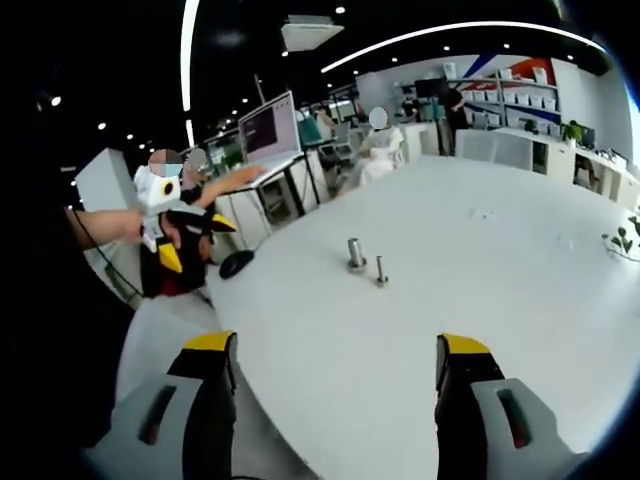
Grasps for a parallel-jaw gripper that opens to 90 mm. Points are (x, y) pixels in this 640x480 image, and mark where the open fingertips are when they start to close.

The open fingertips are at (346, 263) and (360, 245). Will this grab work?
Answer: Yes

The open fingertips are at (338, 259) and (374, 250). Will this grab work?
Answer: Yes

